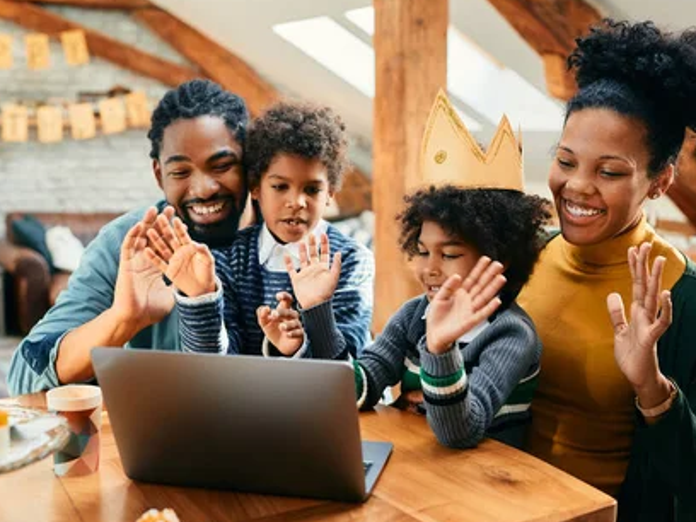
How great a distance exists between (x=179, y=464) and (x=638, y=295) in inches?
27.2

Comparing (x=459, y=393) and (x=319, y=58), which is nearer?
(x=459, y=393)

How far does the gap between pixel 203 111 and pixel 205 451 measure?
2.58 ft

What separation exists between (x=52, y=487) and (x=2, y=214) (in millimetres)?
5614

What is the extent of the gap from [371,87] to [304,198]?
4335 millimetres

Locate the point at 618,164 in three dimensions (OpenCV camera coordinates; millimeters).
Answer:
(434, -155, 1513)

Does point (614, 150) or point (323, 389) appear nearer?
point (323, 389)

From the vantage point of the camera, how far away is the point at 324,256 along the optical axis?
5.22ft

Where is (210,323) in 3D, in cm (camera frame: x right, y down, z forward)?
(-23, 10, 155)

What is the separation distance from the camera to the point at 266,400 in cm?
114

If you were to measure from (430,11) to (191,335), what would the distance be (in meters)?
2.34

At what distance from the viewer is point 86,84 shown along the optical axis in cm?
666

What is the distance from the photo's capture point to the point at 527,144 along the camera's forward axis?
532cm

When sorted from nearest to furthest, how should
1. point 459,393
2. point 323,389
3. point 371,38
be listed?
point 323,389 < point 459,393 < point 371,38

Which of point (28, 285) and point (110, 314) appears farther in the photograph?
point (28, 285)

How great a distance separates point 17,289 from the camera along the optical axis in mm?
5553

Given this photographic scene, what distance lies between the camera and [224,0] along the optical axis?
578cm

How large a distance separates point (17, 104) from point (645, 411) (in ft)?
18.9

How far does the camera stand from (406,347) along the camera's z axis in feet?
5.39

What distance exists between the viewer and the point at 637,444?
57.7 inches

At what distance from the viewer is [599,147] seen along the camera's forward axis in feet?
4.99

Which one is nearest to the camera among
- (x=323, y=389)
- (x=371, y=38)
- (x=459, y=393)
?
(x=323, y=389)

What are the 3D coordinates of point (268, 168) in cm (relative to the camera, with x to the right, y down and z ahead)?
(-15, -18, 175)
